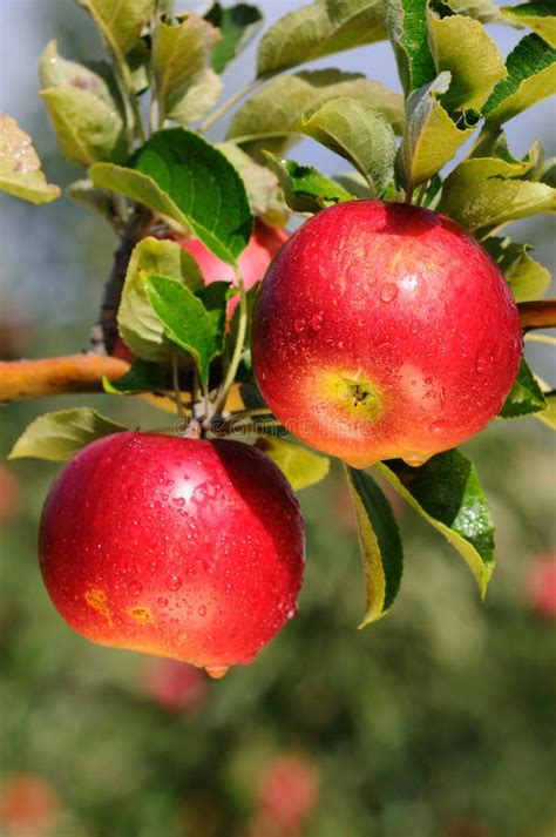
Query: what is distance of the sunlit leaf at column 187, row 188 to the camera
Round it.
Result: 0.50 m
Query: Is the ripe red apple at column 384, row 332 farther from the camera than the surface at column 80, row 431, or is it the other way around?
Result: The surface at column 80, row 431
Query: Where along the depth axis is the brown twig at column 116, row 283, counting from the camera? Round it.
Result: 0.56 m
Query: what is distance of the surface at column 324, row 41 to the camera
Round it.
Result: 0.58 m
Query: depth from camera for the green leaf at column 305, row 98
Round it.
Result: 0.60 m
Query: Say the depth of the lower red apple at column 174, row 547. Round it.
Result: 0.47 m
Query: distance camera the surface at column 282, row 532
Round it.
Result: 0.48 m
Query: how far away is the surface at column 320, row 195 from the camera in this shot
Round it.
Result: 0.46 m
